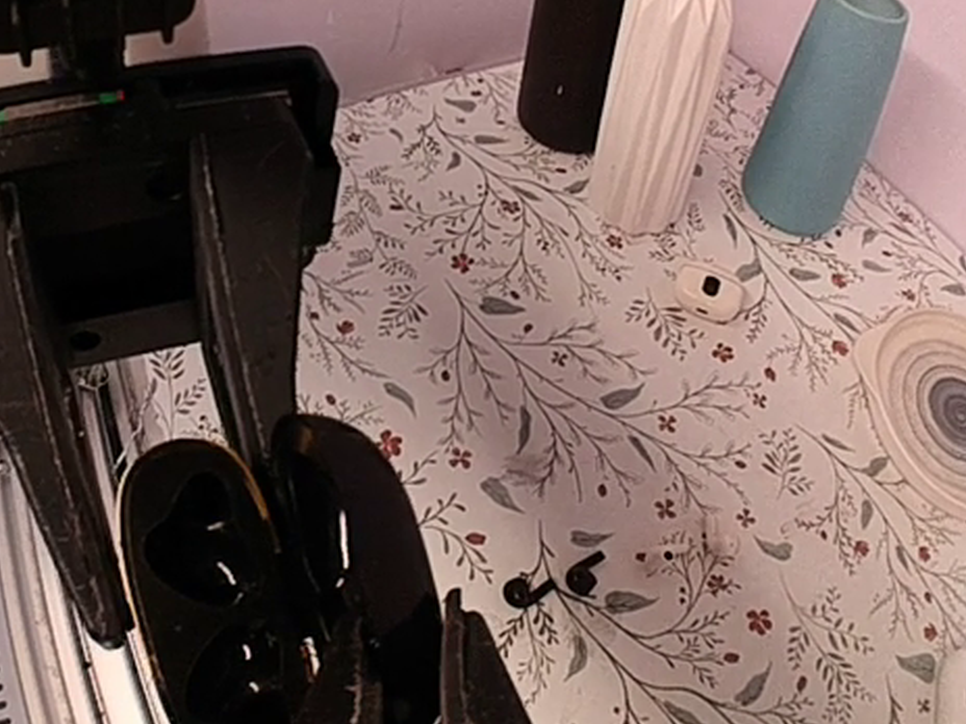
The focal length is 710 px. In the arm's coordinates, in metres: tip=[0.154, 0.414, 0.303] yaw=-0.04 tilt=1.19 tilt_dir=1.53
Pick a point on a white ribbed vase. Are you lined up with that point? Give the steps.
White ribbed vase: pixel (675, 34)
Where the gripper would land, going straight down: (412, 641)
Gap right in the picture ≈ 0.179 m
Gap up in the picture ≈ 0.375 m
Picture right, in the arm's axes = (cos(yaw), sin(yaw)) = (cos(-0.04), sin(-0.04)) = (0.999, -0.040)
Picture up, in the arm's axes = (-sin(yaw), cos(yaw)) = (0.040, 0.999)
Move = gap right * picture right + gap up * picture up = 0.179 * (0.999, -0.040) + 0.375 * (0.040, 0.999) = (0.194, 0.367) m
New position = tip + move = (0.154, 0.414) + (0.194, 0.367) = (0.348, 0.781) m
Distance to move = sqrt(0.194^2 + 0.367^2) = 0.415 m
Lined up (within 0.02 m)? 0.415 >= 0.02, so no
